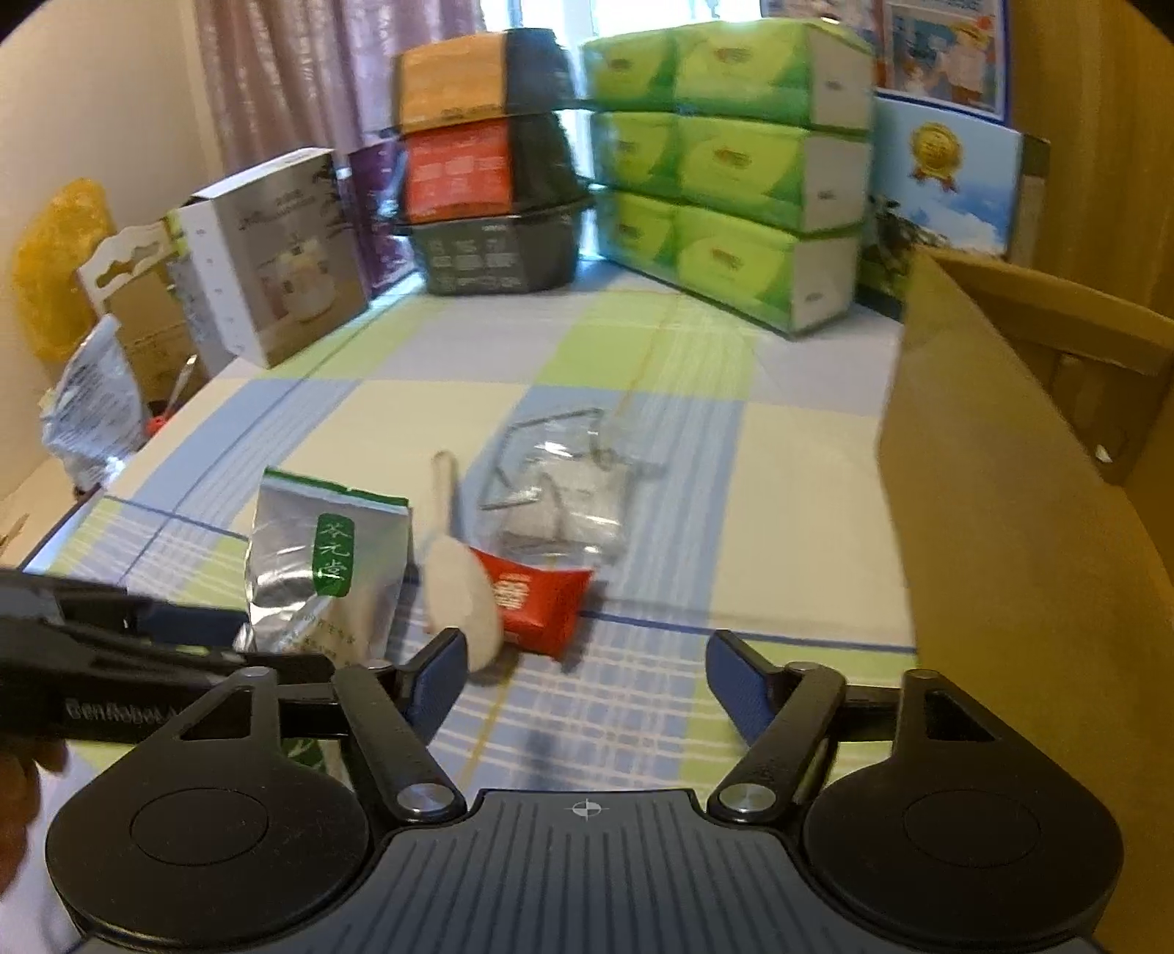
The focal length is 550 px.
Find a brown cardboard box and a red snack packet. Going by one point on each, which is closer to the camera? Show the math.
Brown cardboard box: pixel (1029, 428), depth ≈ 11.5 cm
Red snack packet: pixel (536, 601), depth ≈ 22.1 cm
Comparison: 11.5 < 22.1
Answer: brown cardboard box
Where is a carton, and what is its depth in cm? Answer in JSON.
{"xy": [266, 236], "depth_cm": 38.7}
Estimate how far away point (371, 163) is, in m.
0.455
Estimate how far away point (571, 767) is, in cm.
18.6
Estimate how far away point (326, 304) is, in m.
0.473
